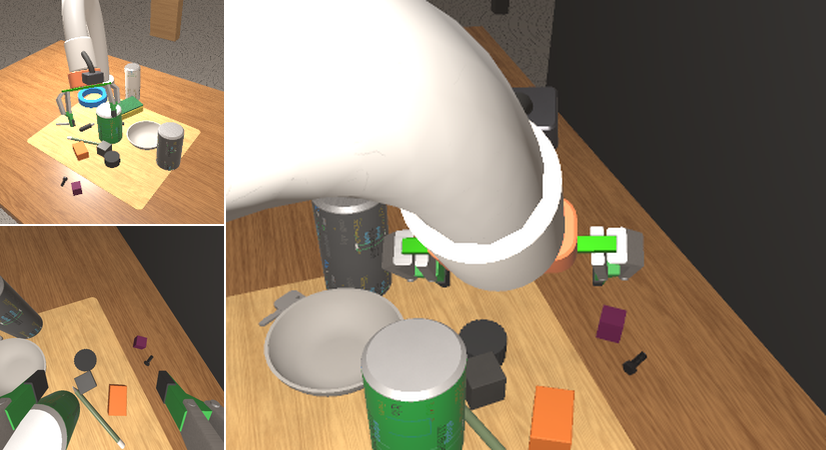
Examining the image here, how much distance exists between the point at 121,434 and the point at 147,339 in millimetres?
209

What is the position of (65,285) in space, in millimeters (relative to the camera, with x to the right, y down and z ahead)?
(-124, -141, 297)

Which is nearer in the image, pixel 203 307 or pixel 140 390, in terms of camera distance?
pixel 140 390

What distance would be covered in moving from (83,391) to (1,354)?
0.575 feet

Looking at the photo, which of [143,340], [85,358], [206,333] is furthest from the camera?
[206,333]

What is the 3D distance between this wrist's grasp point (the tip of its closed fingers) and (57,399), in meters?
0.090

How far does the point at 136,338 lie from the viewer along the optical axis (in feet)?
0.831

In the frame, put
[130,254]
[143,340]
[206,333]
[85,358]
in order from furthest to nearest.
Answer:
[206,333]
[130,254]
[143,340]
[85,358]

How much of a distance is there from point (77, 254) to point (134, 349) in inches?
13.07

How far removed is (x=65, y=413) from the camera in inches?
5.26

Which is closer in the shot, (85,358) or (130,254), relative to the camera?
(85,358)

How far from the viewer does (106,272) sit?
33.0 cm

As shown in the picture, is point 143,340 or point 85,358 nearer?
point 85,358

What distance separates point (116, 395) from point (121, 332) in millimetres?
141

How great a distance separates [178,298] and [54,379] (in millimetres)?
523

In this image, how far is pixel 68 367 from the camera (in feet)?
0.771

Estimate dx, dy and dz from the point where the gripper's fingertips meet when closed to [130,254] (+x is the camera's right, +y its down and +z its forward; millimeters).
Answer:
(70, -318, 259)

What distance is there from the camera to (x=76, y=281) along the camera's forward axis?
306 mm

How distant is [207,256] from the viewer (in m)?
0.326

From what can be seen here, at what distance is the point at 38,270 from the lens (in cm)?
29.9

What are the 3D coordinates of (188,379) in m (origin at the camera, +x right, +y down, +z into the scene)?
(0.185, 0.099, 0.266)

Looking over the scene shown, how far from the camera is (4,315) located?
15.9 cm

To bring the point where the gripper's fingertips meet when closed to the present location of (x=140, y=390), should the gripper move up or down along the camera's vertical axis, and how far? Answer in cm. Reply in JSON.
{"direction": "down", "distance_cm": 7.3}

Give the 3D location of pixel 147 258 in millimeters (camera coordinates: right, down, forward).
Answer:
(168, -382, 531)

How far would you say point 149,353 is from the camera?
0.272 meters

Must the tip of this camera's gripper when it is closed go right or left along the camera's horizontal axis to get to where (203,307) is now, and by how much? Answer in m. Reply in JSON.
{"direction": "right", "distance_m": 0.330}

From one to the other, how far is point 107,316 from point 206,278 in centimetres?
34.2
